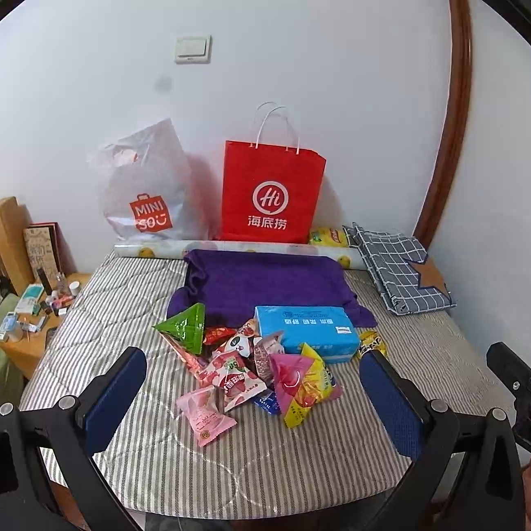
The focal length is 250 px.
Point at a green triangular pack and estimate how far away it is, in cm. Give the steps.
Location: (185, 326)
Edge pixels: (177, 313), (198, 355)
Size in pixels = sqrt((198 - 177)^2 + (355 - 313)^2) = 47 px
True size: about 7.0 cm
Distance = focal length * true size / size in pixels = 250 * 7.0 / 47 = 37.2 cm
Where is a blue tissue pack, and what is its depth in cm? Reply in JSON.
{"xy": [303, 333], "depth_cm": 37.3}
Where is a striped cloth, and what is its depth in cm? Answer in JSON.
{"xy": [248, 457], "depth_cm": 26.4}
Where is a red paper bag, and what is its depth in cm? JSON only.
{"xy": [271, 194], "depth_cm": 56.6}
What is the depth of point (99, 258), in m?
0.76
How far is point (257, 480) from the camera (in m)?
0.24
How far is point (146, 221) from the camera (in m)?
0.54
